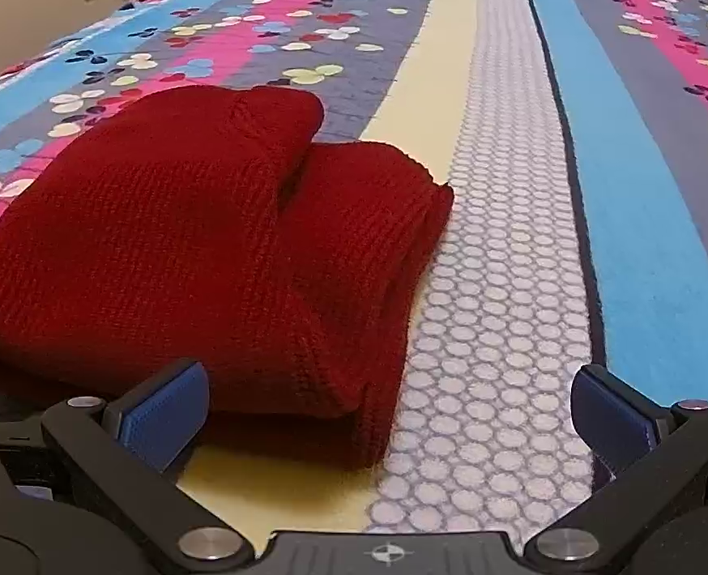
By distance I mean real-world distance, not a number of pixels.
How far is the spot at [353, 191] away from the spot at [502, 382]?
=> 15 cm
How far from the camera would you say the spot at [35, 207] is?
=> 32 cm
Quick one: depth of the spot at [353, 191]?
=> 39 cm
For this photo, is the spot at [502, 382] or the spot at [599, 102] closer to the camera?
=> The spot at [502, 382]
